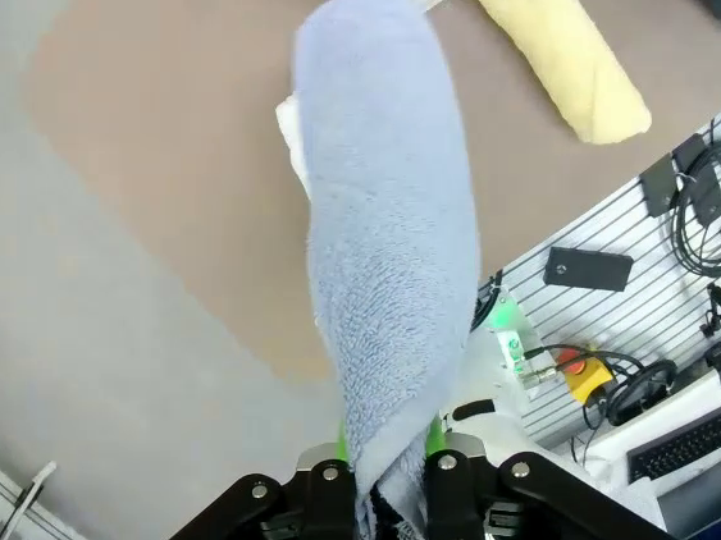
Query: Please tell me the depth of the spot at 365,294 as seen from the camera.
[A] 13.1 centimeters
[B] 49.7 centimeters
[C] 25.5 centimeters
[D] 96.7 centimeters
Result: [A]
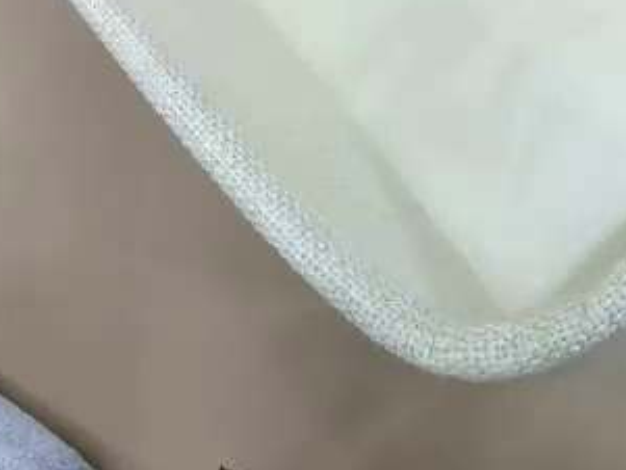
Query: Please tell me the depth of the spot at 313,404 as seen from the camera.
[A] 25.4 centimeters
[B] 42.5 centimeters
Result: [A]
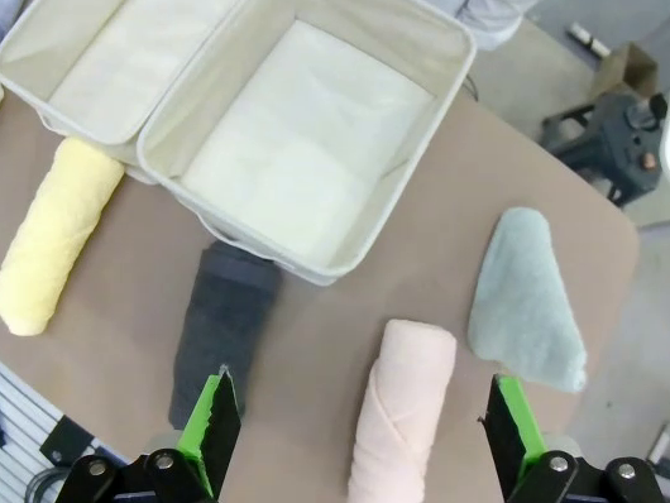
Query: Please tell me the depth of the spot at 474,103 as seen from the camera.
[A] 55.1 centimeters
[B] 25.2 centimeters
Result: [A]
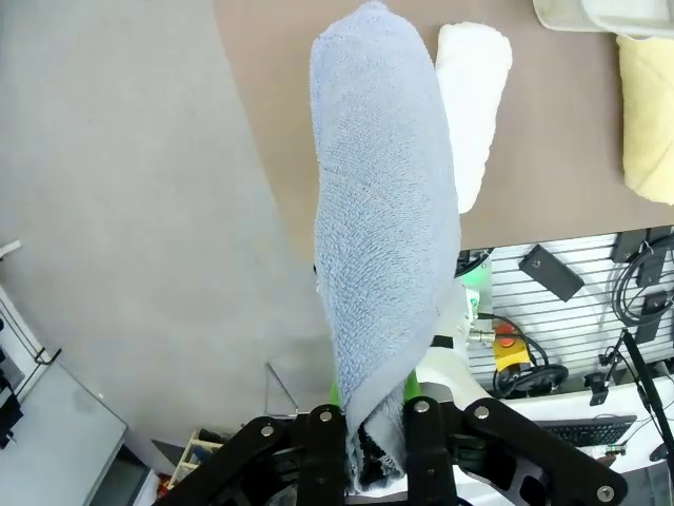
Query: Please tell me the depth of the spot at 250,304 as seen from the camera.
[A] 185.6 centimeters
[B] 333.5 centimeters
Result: [A]
